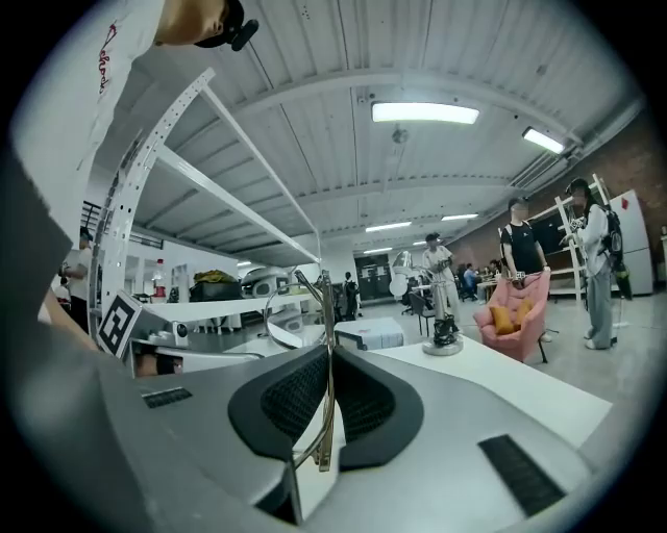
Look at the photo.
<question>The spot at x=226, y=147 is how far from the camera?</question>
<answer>656 mm</answer>
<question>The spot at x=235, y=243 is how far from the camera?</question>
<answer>1023 mm</answer>
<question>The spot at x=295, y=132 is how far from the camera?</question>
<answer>1562 mm</answer>
